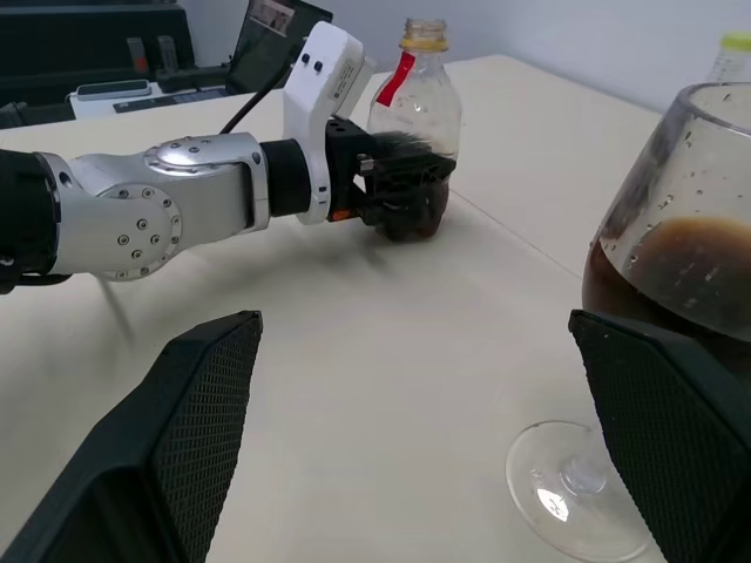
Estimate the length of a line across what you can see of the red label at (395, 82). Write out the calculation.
Actual size ≈ 3.8 cm
Edges: (382, 105), (411, 54)
Size in the image = √((411 - 382)² + (105 - 54)²) = 59 px
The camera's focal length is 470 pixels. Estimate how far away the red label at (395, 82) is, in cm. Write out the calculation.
Distance from the camera = focal length · actual size / size in the image = 470 · 3.8 / 59 = 30.3 cm
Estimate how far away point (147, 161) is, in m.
0.251
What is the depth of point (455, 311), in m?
0.319
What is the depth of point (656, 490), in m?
0.073
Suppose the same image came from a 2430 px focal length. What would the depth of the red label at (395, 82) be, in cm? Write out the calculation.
Distance from the camera = focal length · actual size / size in the image = 2430 · 3.8 / 59 = 156.5 cm
